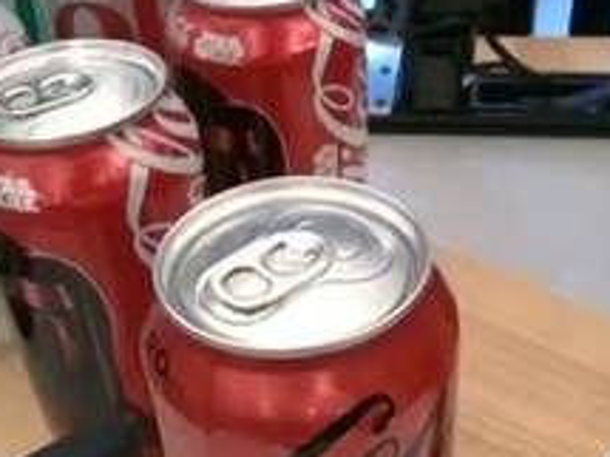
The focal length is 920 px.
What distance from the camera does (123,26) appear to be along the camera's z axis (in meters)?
0.342

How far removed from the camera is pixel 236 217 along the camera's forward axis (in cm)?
18.7

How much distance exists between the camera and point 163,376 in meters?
0.173

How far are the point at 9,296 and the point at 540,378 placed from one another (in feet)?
0.570

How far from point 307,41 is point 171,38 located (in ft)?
0.146

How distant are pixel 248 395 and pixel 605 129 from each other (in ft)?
1.978

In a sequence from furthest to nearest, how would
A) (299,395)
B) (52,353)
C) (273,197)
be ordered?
1. (52,353)
2. (273,197)
3. (299,395)

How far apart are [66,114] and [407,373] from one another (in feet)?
0.371

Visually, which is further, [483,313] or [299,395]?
[483,313]

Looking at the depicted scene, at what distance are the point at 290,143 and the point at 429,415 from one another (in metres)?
0.138

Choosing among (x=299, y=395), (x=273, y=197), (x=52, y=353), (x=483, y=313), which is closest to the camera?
(x=299, y=395)

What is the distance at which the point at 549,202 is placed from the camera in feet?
2.106

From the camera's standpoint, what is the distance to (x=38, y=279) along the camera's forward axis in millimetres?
237

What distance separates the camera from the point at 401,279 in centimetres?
17.0

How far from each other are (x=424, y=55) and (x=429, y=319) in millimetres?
555

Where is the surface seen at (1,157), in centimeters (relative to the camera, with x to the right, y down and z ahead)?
(-7.3, -1.7, 22.5)

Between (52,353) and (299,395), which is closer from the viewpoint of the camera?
(299,395)

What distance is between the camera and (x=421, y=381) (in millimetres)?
166

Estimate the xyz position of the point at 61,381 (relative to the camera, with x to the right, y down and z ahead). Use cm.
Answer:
(-7.0, 4.5, 26.3)

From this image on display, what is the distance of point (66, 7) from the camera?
344 mm

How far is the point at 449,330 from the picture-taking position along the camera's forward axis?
0.575ft

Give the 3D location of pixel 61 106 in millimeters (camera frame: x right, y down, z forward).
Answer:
(-61, -30, 232)
